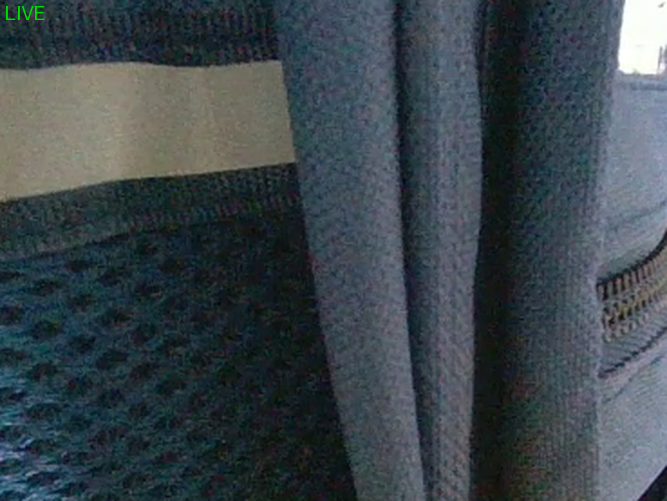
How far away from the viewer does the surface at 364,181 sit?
The surface at 364,181 sits about 5.6 cm away.

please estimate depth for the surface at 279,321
Around 8.0 cm.

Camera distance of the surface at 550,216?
Looks like 7.1 cm.

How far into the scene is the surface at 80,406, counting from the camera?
Close to 7.3 cm.

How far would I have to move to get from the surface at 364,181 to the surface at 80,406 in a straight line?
~3.9 cm

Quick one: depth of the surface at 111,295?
It's about 7.2 cm away.

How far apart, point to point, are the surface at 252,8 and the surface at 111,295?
approx 3.0 cm

